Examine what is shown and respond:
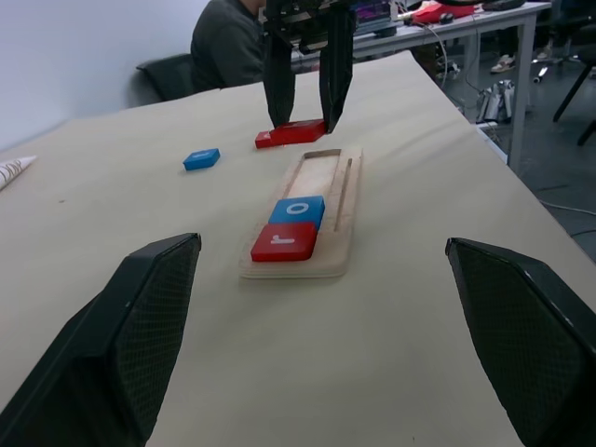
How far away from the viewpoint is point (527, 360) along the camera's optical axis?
6.8cm

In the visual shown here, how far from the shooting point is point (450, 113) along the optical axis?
0.37m

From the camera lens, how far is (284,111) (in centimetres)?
29.8

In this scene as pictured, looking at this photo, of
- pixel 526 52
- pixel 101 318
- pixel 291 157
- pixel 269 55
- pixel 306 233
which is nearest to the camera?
pixel 101 318

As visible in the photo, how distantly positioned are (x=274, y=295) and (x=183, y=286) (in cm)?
10.2

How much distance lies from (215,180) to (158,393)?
27.9 centimetres

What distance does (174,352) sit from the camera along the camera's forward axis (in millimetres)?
82

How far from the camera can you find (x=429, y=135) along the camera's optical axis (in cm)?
33.0

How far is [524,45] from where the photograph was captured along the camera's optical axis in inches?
47.81

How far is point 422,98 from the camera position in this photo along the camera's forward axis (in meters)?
0.43

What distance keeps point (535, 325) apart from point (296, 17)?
0.24m

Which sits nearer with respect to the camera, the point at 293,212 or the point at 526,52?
the point at 293,212

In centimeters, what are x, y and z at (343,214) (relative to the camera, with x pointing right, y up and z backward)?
(2.8, 0.7, -22.5)

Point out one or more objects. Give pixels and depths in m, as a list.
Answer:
- loose blue block (200, 158): 0.371 m
- person (229, 42): 0.993 m

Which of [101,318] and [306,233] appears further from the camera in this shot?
[306,233]

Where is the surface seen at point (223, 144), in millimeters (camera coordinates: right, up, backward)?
(-85, 94, -425)

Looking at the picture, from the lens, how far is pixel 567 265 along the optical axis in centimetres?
16.6

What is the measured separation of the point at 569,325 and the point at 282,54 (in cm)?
25.9
